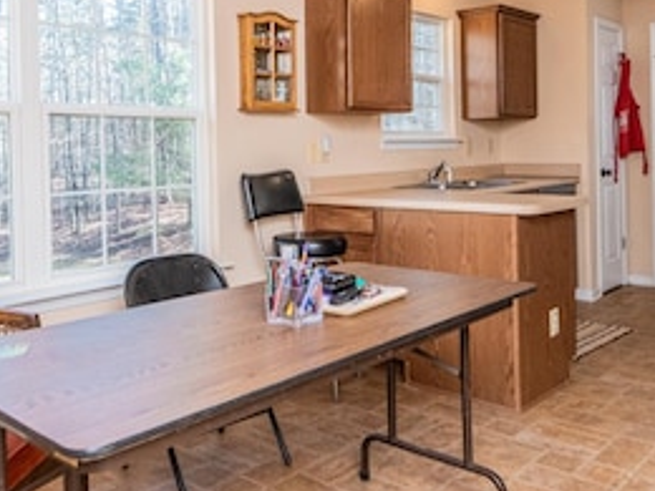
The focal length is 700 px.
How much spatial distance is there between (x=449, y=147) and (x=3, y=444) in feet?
14.4

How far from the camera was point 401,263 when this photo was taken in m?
3.79

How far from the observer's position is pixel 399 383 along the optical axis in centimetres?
382

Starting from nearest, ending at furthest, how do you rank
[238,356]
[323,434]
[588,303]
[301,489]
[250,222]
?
[238,356], [301,489], [323,434], [250,222], [588,303]

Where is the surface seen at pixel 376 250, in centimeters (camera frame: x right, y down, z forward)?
(26, 1, 387)

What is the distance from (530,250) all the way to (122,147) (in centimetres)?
200

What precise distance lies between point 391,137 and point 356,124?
0.46m

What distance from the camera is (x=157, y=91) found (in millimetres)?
3426

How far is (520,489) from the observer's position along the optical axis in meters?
2.65

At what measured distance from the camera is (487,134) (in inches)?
231

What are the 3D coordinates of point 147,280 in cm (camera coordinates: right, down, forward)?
(-79, 14, 310)

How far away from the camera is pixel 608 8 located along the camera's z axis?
224 inches

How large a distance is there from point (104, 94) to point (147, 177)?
0.45 m

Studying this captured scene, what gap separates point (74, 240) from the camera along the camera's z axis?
10.4 feet

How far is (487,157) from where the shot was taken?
19.3 feet

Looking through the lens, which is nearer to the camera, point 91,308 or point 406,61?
point 91,308

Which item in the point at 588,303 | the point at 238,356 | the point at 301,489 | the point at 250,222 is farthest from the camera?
the point at 588,303

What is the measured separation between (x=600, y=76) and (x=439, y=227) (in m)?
2.91

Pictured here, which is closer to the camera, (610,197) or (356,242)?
(356,242)

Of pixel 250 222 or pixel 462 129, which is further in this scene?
pixel 462 129

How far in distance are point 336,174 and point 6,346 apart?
277cm

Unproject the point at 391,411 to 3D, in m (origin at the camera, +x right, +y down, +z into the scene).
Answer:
(0.25, 0.63, 2.80)

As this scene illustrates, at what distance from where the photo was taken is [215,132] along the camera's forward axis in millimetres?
3596
